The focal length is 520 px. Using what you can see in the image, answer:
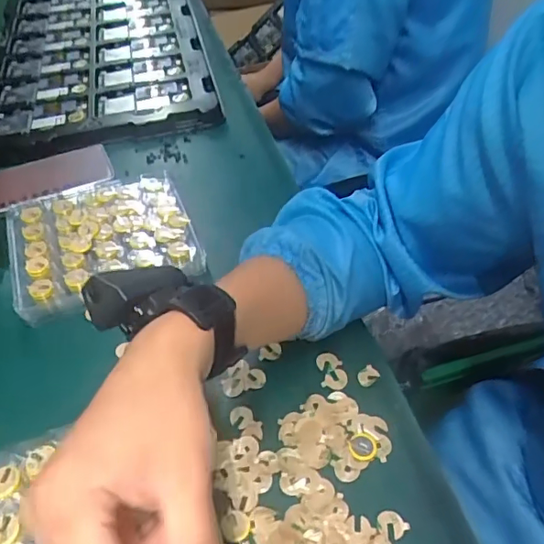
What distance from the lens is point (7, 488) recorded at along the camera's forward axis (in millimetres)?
335

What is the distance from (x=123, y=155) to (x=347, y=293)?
386 millimetres

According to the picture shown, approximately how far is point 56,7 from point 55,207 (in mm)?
616

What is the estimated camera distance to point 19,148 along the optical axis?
2.126 ft

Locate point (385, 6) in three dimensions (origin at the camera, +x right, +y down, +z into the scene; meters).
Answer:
(0.140, -0.327, 0.635)

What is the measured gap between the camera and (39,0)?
97.4cm

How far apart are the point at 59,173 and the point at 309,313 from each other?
396 millimetres

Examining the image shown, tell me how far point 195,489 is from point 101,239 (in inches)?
12.50

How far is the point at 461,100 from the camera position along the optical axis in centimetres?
33.7

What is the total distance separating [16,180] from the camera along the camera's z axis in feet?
1.999

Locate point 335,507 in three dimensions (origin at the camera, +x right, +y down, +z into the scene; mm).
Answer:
(43, 160, 350)

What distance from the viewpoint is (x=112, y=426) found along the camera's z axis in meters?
0.239

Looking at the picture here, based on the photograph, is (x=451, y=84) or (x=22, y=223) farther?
(x=451, y=84)

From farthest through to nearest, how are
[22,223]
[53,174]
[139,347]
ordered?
[53,174]
[22,223]
[139,347]

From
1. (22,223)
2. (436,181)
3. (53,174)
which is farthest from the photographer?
(53,174)

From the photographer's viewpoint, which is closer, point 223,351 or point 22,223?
point 223,351

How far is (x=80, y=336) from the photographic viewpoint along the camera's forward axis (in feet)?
1.617

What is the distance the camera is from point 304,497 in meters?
0.356

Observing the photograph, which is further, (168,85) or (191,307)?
(168,85)

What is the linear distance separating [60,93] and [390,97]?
18.32 inches

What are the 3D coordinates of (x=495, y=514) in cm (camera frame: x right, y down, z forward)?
(19.1, 20.7, 44.1)

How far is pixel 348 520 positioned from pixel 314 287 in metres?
0.160

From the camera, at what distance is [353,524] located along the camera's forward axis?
342 mm
